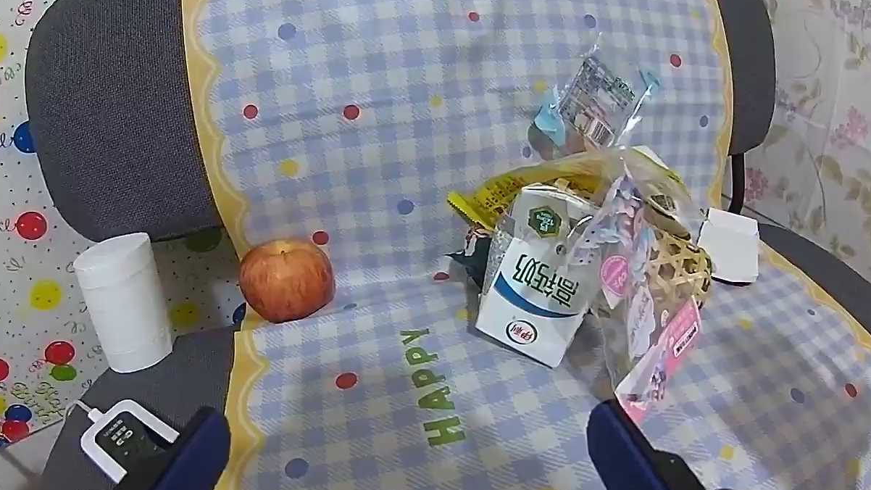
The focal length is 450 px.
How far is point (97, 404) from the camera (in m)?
0.299
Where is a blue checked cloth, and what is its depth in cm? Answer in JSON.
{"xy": [380, 206], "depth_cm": 39.9}
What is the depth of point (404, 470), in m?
0.250
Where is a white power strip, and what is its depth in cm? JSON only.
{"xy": [119, 438], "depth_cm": 25.6}
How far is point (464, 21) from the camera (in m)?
0.333
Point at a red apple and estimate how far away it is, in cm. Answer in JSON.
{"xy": [286, 282], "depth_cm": 36.0}
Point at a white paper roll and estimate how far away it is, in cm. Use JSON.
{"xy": [123, 304], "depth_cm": 31.5}
